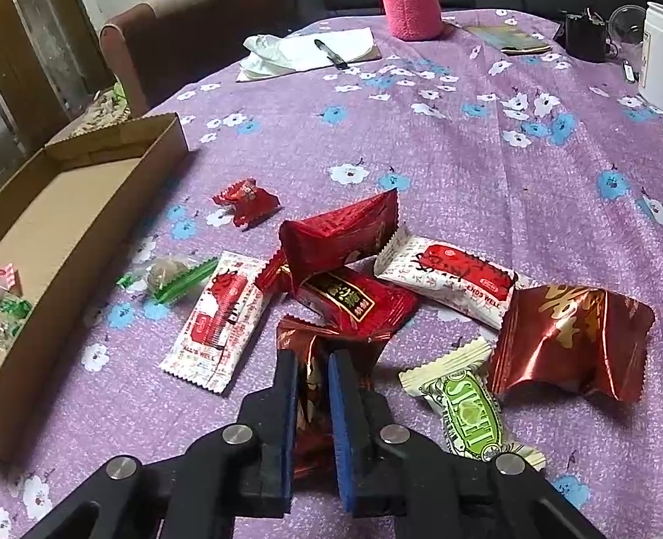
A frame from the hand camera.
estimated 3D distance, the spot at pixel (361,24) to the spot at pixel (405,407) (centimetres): 61.4
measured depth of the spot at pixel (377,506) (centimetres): 6.5
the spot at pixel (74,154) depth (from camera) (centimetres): 32.7
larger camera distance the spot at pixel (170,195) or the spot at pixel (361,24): spot at pixel (361,24)
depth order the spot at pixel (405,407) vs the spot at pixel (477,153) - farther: spot at pixel (477,153)
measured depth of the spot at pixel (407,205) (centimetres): 20.8
